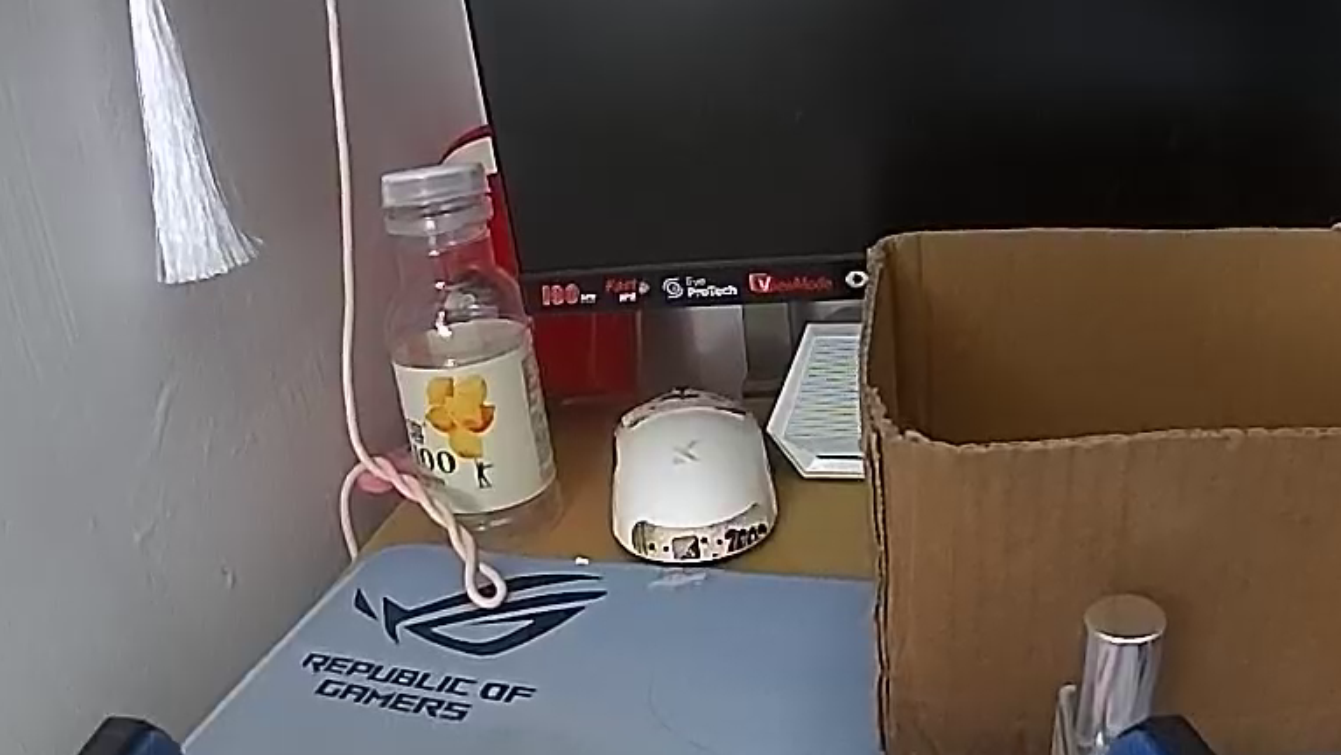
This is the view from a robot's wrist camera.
Question: the white mouse at x=695, y=491 how wide
Answer: 6.0cm

Question: Give the true size of the small bottle at x=463, y=340 along its longest axis.
Answer: 14.5cm

Question: What's the straight distance from the small bottle at x=463, y=340 over to the white mouse at x=695, y=491?
Answer: 10.5cm

